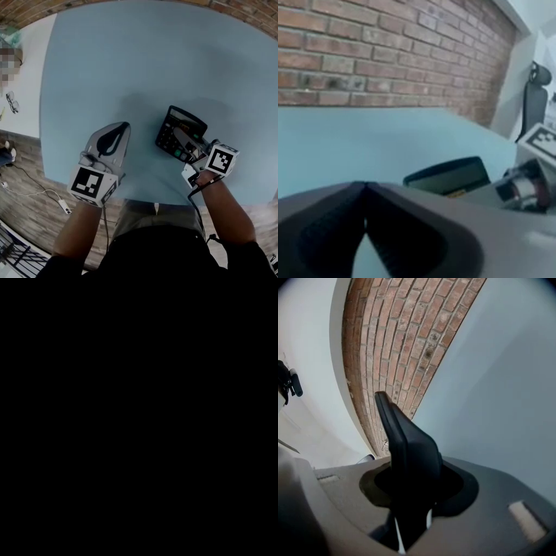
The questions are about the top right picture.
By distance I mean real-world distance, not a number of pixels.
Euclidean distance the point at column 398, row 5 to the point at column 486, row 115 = 122.2 centimetres
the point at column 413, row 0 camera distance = 58.3 centimetres
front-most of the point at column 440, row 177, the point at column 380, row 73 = the point at column 440, row 177
